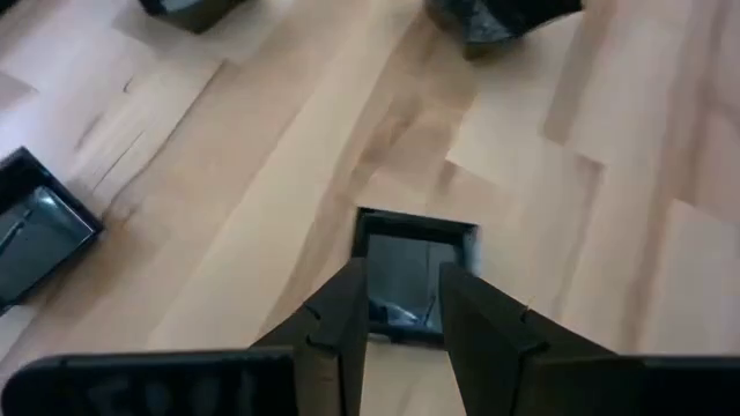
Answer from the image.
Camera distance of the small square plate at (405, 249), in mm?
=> roughly 192 mm
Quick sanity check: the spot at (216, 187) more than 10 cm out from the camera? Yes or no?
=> yes
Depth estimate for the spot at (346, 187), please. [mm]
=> roughly 206 mm
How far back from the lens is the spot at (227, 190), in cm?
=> roughly 20.0 cm
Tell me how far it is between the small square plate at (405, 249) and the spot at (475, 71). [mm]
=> roughly 128 mm
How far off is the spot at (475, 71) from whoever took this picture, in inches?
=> roughly 9.4 in
